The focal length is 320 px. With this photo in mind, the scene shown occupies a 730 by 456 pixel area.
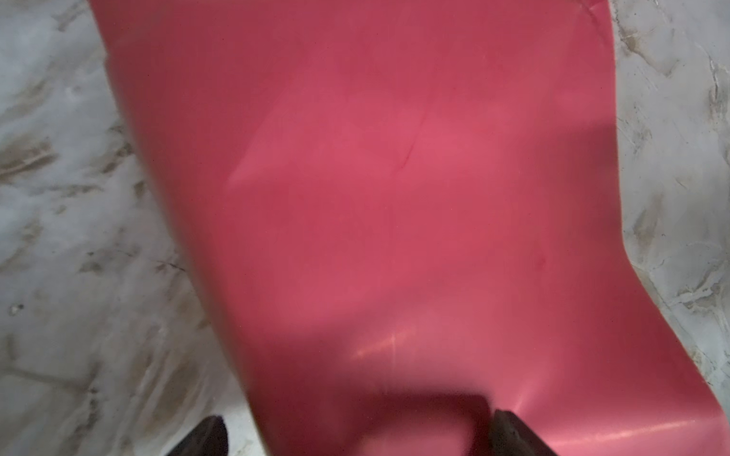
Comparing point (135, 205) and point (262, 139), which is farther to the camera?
point (135, 205)

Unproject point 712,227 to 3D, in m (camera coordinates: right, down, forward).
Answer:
(0.318, 0.000, 0.302)

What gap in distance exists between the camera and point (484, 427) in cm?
8.5

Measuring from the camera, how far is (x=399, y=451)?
0.077 metres

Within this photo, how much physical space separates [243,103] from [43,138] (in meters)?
0.099

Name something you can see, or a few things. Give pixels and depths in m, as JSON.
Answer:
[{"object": "paper", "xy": [402, 199], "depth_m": 0.086}]

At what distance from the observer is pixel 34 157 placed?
12.0cm

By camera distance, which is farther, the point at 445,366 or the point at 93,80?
the point at 93,80

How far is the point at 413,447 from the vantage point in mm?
78

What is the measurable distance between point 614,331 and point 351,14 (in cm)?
11.9

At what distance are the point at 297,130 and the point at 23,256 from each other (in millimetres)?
116

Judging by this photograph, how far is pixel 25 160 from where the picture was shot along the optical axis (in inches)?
4.66

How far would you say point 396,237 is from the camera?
0.085m

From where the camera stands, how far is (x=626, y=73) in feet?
0.908

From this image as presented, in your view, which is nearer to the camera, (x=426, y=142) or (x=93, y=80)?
(x=426, y=142)

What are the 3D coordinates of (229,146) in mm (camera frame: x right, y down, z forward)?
(-33, -18, 80)

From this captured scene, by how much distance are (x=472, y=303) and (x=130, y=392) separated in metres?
0.131

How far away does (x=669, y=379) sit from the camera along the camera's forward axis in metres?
0.095
